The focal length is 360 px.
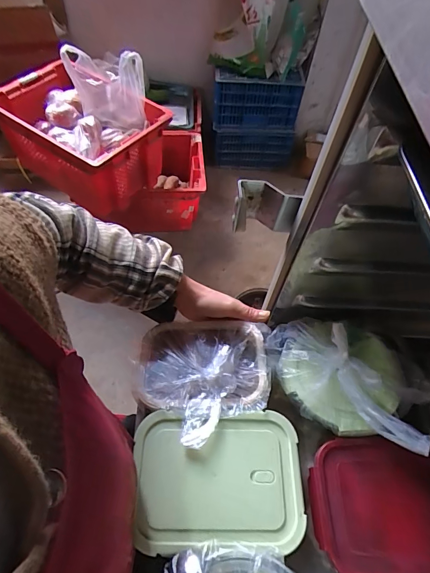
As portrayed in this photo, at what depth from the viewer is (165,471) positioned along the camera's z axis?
0.410 metres

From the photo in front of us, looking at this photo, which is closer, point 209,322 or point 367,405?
point 367,405

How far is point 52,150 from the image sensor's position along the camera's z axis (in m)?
1.238

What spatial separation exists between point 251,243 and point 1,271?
1.371 metres

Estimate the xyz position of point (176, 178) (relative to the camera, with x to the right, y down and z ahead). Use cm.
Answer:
(-17.1, -48.2, 162.0)

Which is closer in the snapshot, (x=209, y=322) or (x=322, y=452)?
(x=322, y=452)

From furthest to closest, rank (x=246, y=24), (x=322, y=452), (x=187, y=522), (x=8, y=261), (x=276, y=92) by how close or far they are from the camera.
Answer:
(x=276, y=92) > (x=246, y=24) > (x=322, y=452) > (x=187, y=522) > (x=8, y=261)

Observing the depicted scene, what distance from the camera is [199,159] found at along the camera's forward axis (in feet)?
4.973

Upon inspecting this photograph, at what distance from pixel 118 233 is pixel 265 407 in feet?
0.930

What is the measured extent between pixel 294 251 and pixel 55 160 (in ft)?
4.011

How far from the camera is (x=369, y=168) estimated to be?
30.6 cm

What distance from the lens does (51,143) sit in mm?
1239

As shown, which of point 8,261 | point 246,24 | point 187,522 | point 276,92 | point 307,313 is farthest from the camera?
point 276,92

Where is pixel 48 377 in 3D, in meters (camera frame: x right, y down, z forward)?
(-0.116, 0.063, 0.254)

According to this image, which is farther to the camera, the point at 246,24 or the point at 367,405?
the point at 246,24

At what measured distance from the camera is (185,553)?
36.8cm

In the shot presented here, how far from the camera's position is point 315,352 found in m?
0.449

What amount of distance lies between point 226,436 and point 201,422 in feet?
0.111

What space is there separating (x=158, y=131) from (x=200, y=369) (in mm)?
1055

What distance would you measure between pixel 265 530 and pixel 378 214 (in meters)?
0.341

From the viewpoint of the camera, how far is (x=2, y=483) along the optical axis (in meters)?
0.206

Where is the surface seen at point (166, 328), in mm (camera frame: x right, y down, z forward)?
(-69, 60, 515)

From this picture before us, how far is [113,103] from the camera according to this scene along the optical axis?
1354 mm
